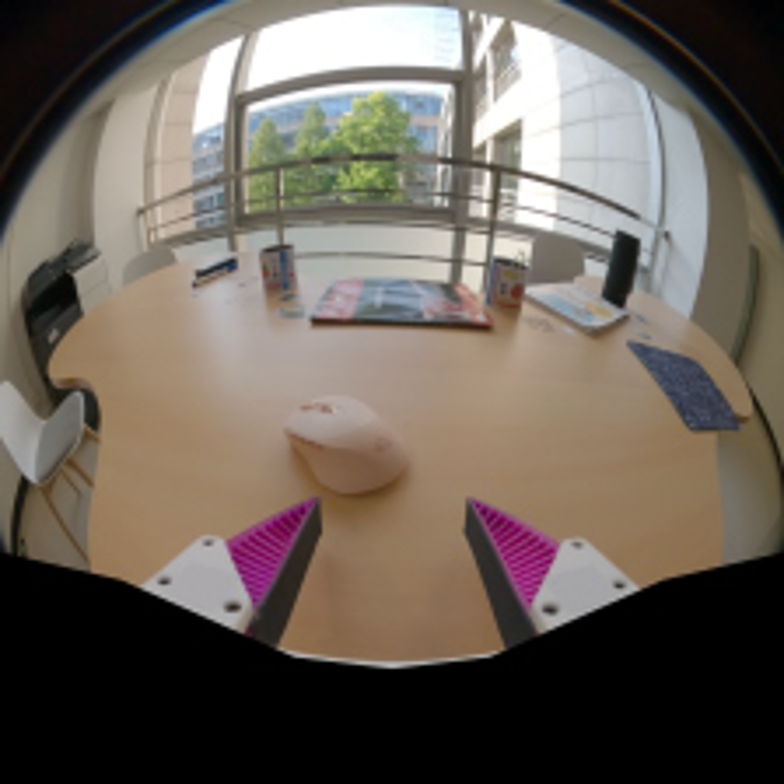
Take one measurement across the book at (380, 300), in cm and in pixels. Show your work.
Real size ≈ 27.9 cm
Opposite edges: (320, 298), (481, 304)
Size in the image = sqrt((481 - 320)^2 + (304 - 298)^2) = 161 px
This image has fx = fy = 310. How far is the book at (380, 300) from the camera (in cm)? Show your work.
Depth = focal length * real size / size in the image = 310 * 27.9 / 161 = 53.7 cm
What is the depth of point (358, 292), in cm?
52.7
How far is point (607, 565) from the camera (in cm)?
7.3
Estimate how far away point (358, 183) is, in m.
1.518
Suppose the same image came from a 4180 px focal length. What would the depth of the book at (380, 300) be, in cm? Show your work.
Depth = focal length * real size / size in the image = 4180 * 27.9 / 161 = 724.4 cm
